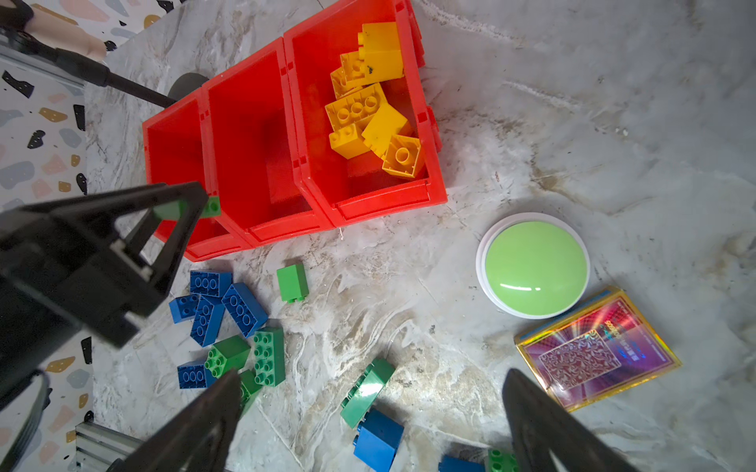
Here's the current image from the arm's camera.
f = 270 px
**Which direction, right or left, do you sweep the small green brick located at column 292, row 281 to get it closer to the gripper, as the camera sees it? Format: JSON**
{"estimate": "right"}

**After a vertical cut through the gripper's center, which piece, right or left, should I keep to get rid of the small green brick located at column 292, row 281? Format: JSON**
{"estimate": "right"}

**Suppose the image is a map with north at the bottom. Is the yellow lego located at column 390, row 123 north of the green lego located at column 371, row 382? Format: JSON**
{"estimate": "no"}

